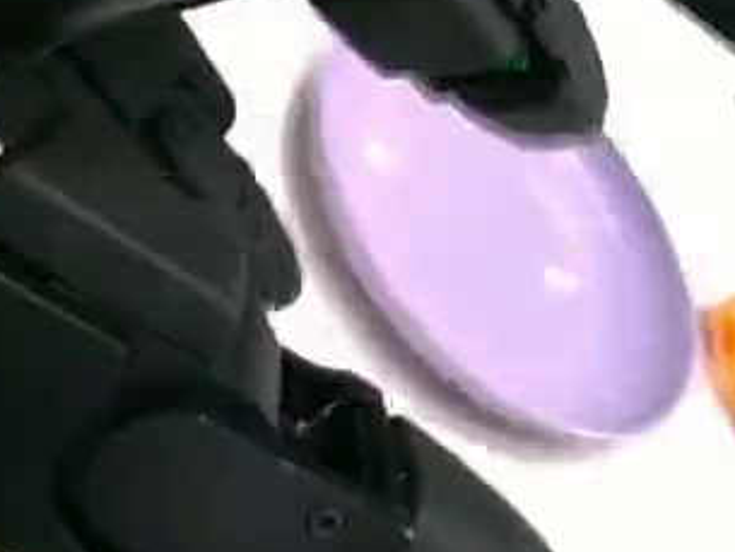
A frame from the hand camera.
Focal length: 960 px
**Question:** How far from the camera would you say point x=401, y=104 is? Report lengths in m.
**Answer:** The camera is 0.380 m from point x=401, y=104.

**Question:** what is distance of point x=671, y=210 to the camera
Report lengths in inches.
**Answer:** 19.5 in from the camera.

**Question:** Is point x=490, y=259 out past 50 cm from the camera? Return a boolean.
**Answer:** false

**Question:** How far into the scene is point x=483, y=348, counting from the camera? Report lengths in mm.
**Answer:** Somewhere near 334 mm.

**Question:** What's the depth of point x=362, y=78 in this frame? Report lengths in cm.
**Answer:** The depth is 37.0 cm.

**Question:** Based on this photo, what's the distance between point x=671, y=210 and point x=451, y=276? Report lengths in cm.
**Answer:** I get 20.1 cm.

